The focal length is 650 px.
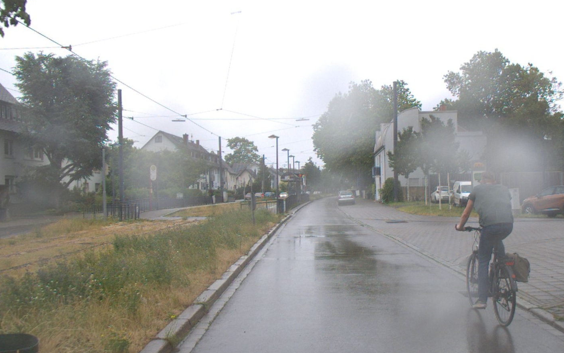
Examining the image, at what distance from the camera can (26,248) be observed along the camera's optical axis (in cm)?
2090

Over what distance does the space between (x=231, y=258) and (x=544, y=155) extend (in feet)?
164

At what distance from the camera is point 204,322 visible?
23.9 feet

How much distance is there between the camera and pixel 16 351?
5.55 metres

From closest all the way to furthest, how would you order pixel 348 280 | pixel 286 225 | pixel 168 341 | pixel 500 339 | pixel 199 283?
pixel 168 341 → pixel 500 339 → pixel 199 283 → pixel 348 280 → pixel 286 225

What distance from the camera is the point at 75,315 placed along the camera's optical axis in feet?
22.7

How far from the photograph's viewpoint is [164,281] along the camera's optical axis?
9.46 metres

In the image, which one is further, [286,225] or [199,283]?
[286,225]

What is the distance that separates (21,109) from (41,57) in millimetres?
4914

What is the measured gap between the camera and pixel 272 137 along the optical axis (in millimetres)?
38997

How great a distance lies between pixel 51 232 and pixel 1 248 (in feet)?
18.0

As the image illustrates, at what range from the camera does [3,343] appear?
5.48 meters

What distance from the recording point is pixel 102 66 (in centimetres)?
5386

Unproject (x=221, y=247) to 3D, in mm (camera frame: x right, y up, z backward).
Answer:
(-1456, -1639, -15770)

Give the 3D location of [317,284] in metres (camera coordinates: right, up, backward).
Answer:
(0.59, -1.70, -10.65)

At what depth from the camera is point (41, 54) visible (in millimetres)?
53868

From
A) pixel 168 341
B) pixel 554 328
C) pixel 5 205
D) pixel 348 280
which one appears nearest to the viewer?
pixel 168 341

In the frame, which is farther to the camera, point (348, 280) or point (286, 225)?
point (286, 225)

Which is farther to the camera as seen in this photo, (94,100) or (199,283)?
(94,100)

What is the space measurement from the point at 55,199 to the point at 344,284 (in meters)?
47.3

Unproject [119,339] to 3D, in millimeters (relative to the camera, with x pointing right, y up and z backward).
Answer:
(-1391, -1328, -5632)

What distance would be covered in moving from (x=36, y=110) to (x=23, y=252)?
3421cm

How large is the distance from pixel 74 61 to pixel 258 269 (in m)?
44.2
